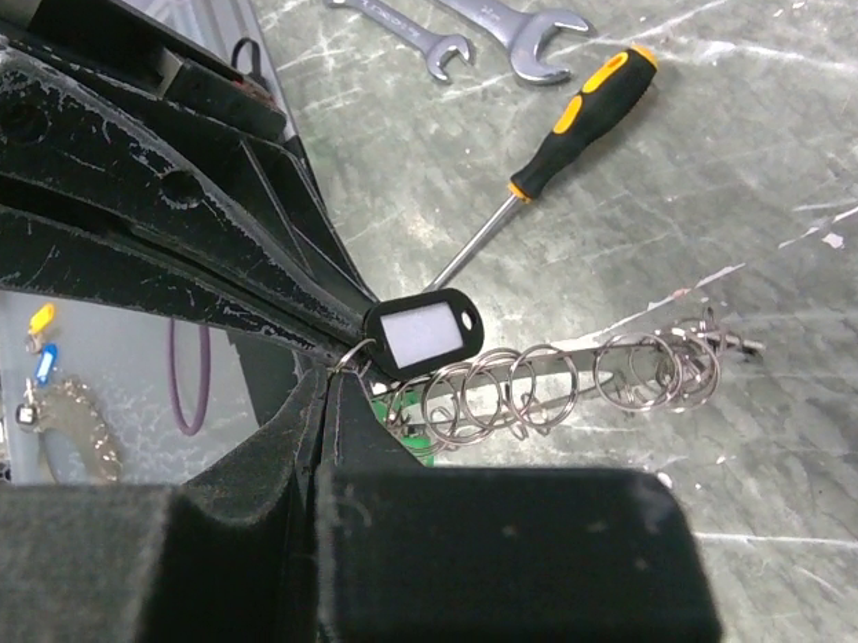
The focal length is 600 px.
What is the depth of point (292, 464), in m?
0.084
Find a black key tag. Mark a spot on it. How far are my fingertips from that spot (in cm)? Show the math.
Where the fingertips would meet: pixel (333, 385), depth: about 14.9 cm
Black key tag: pixel (424, 327), depth: about 16.1 cm
Ahead = object depth - fingertip depth = 16.1 - 14.9 = 1.2 cm
Right of the fingertips: about 2.4 cm
Down from the fingertips: about -1.4 cm
Total distance = sqrt(ahead^2 + right^2 + down^2) = sqrt(1.2^2 + 2.4^2 + (-1.4)^2) = 3.0 cm
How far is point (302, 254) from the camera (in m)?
0.160
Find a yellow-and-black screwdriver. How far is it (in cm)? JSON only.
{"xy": [610, 92], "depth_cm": 32.7}
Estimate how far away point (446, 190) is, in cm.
40.8
